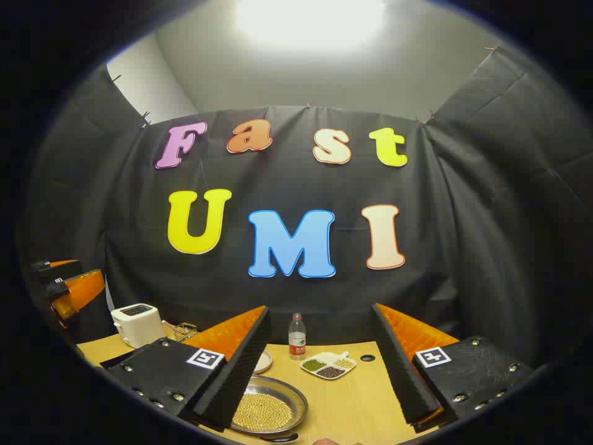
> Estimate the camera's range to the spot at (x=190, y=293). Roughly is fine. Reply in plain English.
It's about 74 cm away.
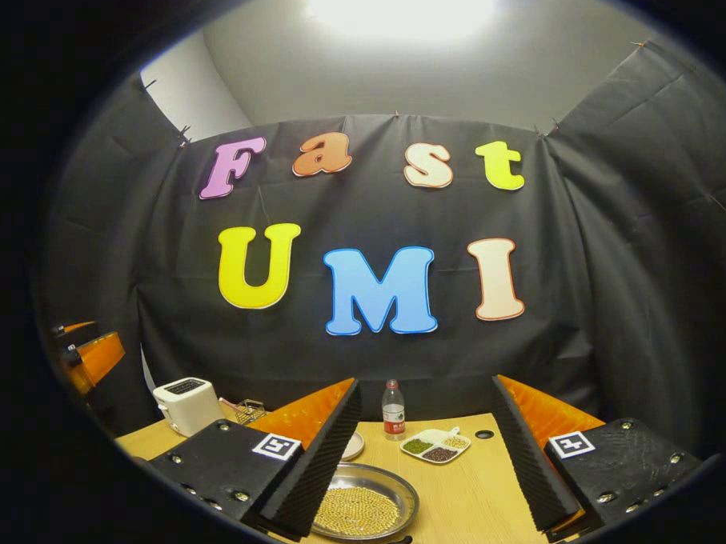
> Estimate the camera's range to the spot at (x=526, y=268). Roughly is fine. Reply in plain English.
It's about 74 cm away.
